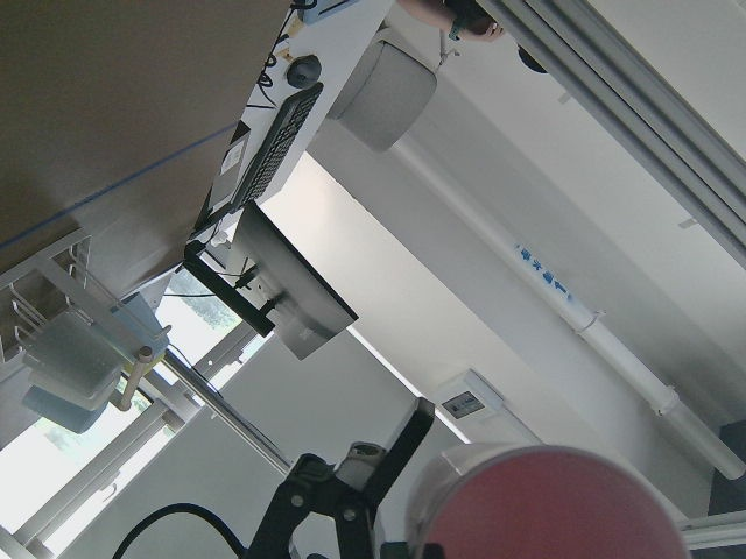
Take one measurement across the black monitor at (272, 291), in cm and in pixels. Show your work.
Actual size ≈ 31.1 cm
Opposite edges: (231, 246), (321, 345)
Apparent size = √((321 − 231)² + (345 − 246)²) = 134 px
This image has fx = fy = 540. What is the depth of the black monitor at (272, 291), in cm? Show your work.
Depth = focal length × actual size / apparent size = 540 × 31.1 / 134 = 125.3 cm
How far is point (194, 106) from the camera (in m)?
0.66
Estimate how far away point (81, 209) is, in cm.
62.3
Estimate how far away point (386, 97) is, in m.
2.13
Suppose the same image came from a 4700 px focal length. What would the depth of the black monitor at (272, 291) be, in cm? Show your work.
Depth = focal length × actual size / apparent size = 4700 × 31.1 / 134 = 1090.8 cm
